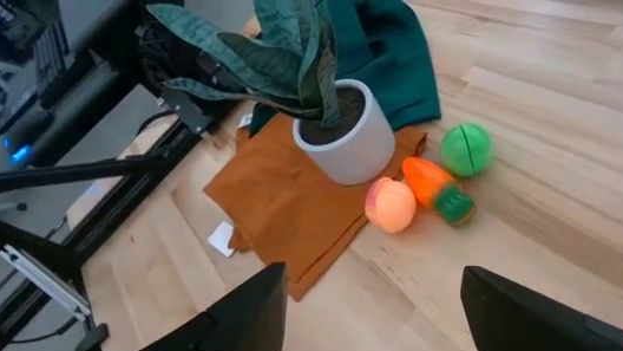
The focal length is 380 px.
[request] In a left-to-right mirrored copy of this picture, which half holds the green ball at (466, 148): left or right?
[reply] left
[request] Moving the green ball at (466, 148) the least distance sideways to touch a side border, which border, left or right, would it touch?
[reply] right
[request] If y counts upward from the bottom of the image, does min(y of the peach-coloured ball at (389, 203), y of the green ball at (466, 148)) equal the y of the peach-coloured ball at (389, 203)?
[reply] yes
